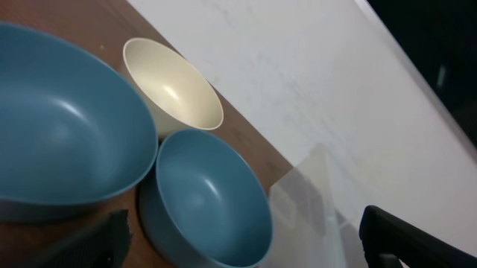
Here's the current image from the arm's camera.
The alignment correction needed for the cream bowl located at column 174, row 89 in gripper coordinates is 11.5 cm left and 4.4 cm down.
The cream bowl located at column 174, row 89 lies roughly 36.4 cm from the fingertips.
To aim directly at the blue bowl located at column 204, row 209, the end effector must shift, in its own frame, down.
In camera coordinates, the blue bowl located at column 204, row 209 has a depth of 32.2 cm.
